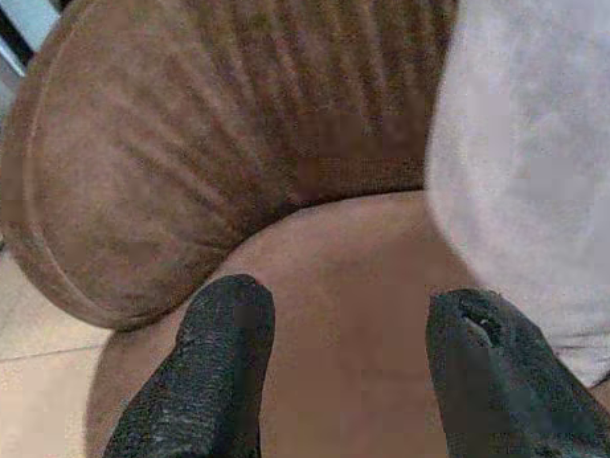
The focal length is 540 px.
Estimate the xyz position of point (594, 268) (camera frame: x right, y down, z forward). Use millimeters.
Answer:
(186, 25, 343)

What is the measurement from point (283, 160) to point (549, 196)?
36.2cm

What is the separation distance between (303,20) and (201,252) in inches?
11.51

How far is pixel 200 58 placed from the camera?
59.6 centimetres

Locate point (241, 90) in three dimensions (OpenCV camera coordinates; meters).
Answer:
(-0.070, -0.152, 0.606)

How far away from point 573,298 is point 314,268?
0.293m

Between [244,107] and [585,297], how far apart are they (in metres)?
0.404

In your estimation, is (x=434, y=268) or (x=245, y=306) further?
(x=434, y=268)

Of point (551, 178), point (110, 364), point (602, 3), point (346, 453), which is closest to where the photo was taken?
point (602, 3)

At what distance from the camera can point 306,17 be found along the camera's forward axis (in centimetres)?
56.1

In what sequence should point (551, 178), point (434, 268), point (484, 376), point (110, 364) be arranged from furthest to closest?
point (110, 364) > point (434, 268) > point (551, 178) > point (484, 376)

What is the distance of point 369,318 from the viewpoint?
518 mm

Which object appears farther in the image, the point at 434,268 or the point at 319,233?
the point at 319,233

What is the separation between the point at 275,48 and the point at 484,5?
28.3 cm

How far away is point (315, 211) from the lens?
692 millimetres

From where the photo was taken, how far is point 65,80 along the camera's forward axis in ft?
1.917

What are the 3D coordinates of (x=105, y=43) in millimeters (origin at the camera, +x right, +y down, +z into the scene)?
(-214, -199, 588)

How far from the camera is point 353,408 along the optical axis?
0.454 m

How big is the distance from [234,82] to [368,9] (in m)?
0.162

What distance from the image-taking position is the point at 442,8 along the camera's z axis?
1.672 feet

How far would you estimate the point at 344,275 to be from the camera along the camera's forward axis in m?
0.573

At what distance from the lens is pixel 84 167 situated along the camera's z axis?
57.7 cm

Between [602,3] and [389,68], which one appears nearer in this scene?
[602,3]
